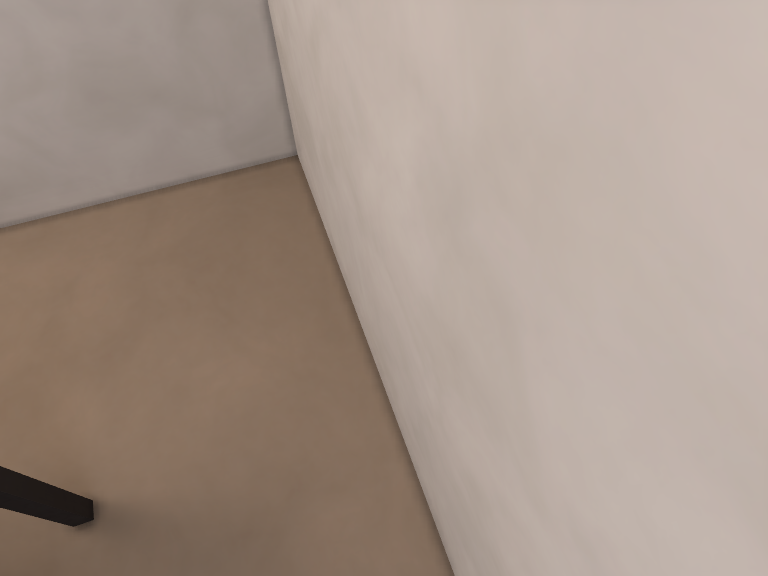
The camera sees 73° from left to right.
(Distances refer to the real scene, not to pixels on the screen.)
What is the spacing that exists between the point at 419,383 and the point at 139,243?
1.501 metres

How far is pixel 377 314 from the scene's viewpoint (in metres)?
1.453

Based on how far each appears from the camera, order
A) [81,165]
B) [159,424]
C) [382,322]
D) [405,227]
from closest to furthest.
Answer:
[405,227], [382,322], [159,424], [81,165]

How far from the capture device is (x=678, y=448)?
0.344 meters

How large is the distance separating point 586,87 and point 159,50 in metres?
1.856

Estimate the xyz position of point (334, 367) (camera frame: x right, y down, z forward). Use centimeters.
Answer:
(-17.5, 28.1, 182.5)

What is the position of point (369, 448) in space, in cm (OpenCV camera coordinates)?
(-4.7, 52.1, 167.6)

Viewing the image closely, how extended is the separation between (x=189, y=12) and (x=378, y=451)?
5.185ft

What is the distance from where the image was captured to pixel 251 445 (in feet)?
5.519

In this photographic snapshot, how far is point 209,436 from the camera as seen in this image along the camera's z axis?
169.8cm

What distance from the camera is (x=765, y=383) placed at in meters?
0.262

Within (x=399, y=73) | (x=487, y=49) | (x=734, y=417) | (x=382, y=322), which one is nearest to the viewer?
(x=734, y=417)

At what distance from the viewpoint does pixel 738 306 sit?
0.868 feet

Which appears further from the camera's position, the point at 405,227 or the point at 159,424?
the point at 159,424

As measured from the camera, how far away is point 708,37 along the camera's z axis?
23.7cm

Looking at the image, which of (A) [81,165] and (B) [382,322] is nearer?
(B) [382,322]

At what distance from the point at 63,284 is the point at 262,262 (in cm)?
76.9

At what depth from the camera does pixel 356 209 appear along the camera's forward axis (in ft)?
4.207

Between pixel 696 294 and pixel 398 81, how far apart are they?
0.505 meters

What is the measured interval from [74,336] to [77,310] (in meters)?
0.112

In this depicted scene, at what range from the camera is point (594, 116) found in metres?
0.329

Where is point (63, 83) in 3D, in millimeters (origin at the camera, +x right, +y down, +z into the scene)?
(-1099, -701, 1771)

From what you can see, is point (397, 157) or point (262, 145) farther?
point (262, 145)
